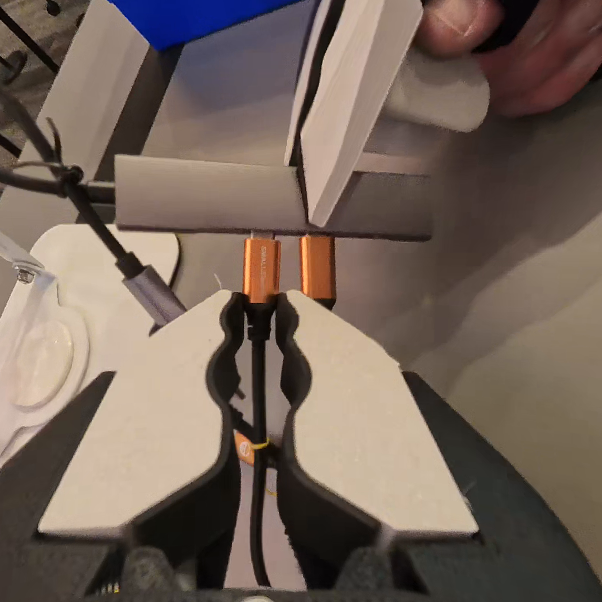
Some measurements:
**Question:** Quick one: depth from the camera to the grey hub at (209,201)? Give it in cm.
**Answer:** About 13.2 centimetres

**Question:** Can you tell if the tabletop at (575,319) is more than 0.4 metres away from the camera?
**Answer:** No

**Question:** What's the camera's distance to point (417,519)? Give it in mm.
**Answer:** About 64 millimetres

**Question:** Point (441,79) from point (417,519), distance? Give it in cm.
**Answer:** About 13.4 centimetres

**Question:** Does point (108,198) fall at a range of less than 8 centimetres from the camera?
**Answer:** No

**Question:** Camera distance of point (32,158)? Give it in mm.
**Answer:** About 408 millimetres

